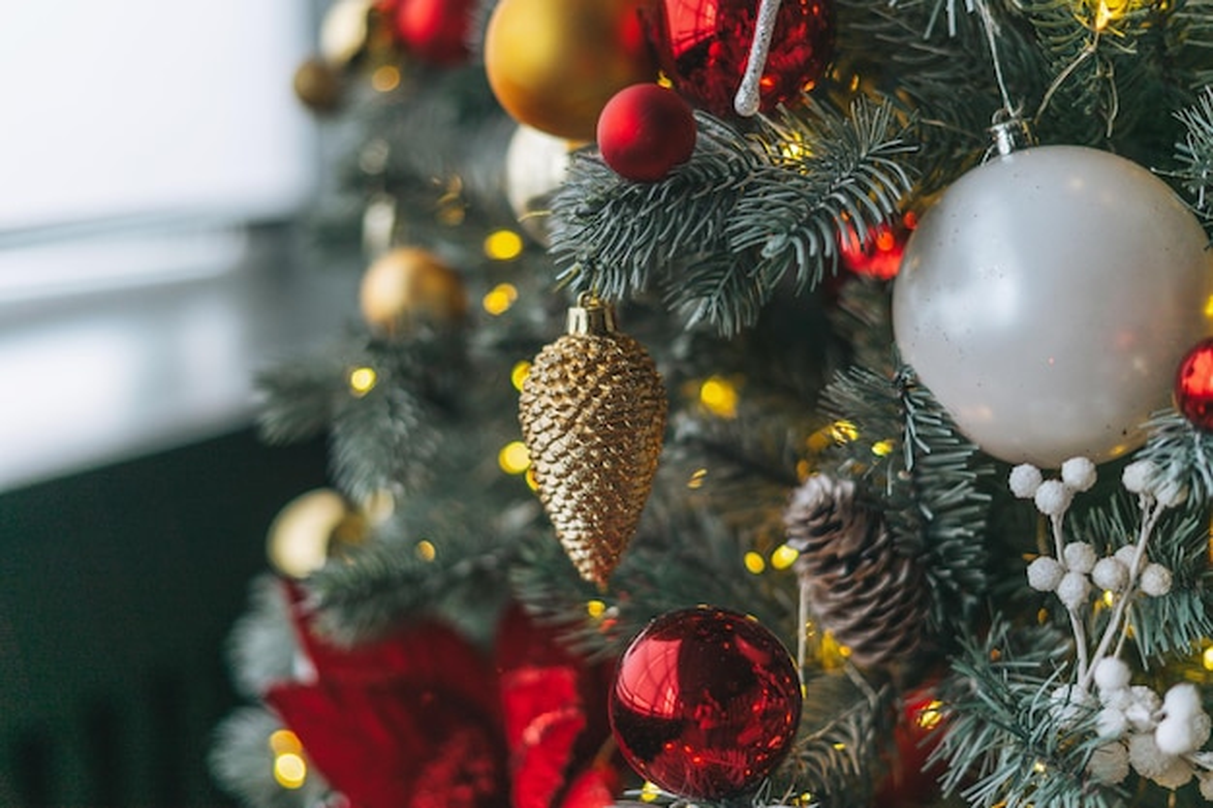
What distance is the large red bauble at (706, 702) from the camera at (inches)? Use a full sentence.
Answer:
The depth of the large red bauble at (706, 702) is 22.5 in.
camera to the fir branch at (735, 212) distance pls
Give it in inches. Use a full sentence.
Answer:
The estimated depth of the fir branch at (735, 212) from the camera is 23.3 in.
How far away does the surface at (989, 291) sit from the point where this was shot (inches)? Use a full sentence.
Answer:
The range from the camera to the surface at (989, 291) is 22.0 in.
